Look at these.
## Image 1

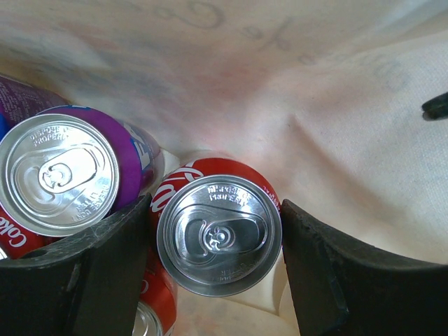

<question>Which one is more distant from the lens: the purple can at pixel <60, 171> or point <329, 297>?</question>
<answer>That would be the purple can at pixel <60, 171>.</answer>
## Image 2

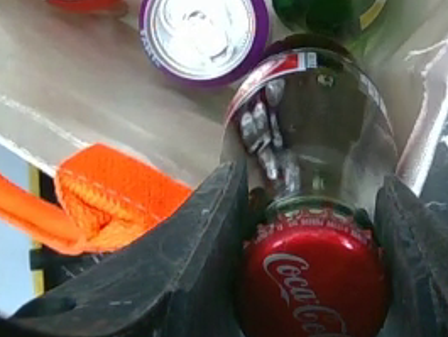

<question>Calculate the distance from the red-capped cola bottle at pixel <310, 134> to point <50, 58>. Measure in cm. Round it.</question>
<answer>roughly 18cm</answer>
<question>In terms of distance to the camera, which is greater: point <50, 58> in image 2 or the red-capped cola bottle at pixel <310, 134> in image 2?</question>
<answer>Point <50, 58> in image 2.</answer>
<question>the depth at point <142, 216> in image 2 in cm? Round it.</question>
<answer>It's about 19cm away.</answer>
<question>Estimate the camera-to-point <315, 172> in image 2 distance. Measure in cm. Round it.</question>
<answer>Close to 14cm.</answer>
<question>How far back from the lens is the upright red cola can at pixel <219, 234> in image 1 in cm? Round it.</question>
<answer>11cm or so.</answer>
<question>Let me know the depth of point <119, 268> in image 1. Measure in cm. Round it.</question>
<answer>9cm from the camera.</answer>
